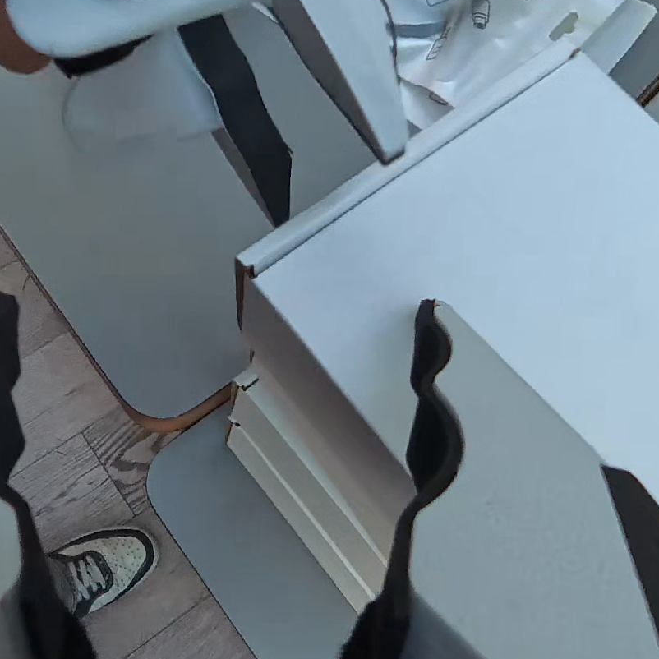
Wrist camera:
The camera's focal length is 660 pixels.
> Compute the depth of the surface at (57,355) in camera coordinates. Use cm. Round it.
The surface at (57,355) sits about 107 centimeters away.
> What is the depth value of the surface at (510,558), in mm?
The camera is 78 millimeters from the surface at (510,558).
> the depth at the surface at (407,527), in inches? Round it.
I'd estimate 3 inches.
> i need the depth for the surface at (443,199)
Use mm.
Depth: 168 millimeters.
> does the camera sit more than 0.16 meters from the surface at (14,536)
no
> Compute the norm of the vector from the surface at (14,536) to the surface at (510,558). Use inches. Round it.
The distance is about 2 inches.
